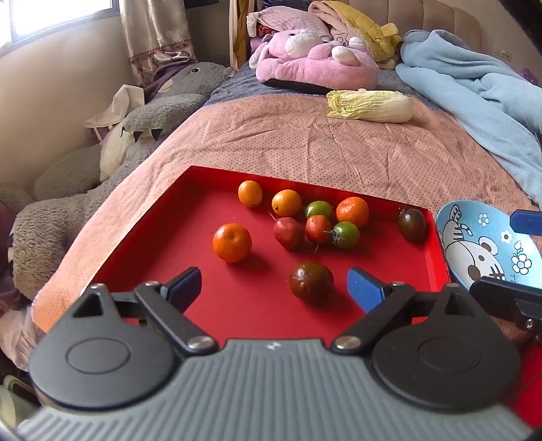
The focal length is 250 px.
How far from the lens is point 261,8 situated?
4.096 ft

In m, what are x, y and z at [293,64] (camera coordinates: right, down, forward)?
(0.055, -0.404, 0.623)

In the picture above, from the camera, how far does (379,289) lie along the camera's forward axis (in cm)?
10.3

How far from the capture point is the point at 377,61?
1059 millimetres

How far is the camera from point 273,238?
28.4 cm

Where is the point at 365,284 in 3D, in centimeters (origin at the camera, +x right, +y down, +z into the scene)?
(4.6, 3.8, 11.8)

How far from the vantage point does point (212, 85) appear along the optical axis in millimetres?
1149

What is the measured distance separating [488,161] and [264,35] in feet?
3.861

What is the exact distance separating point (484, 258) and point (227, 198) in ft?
1.214

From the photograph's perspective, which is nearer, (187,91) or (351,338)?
(351,338)

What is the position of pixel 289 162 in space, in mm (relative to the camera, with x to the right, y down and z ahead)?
(24, -77, 409)

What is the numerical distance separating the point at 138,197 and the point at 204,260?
180 millimetres

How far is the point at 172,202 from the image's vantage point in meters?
0.307

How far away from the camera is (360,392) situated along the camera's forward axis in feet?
0.128

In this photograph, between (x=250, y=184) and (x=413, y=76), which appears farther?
(x=413, y=76)

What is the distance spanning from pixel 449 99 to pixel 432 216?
20.89 inches

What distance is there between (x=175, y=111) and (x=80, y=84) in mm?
678

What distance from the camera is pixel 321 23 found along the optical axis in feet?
3.566

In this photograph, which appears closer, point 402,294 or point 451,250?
point 402,294

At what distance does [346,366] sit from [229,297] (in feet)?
0.637

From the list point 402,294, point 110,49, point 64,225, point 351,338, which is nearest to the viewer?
point 351,338

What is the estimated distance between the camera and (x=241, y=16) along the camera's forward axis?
109.6 cm

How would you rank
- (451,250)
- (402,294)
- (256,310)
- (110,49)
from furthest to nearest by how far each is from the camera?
(110,49)
(451,250)
(256,310)
(402,294)
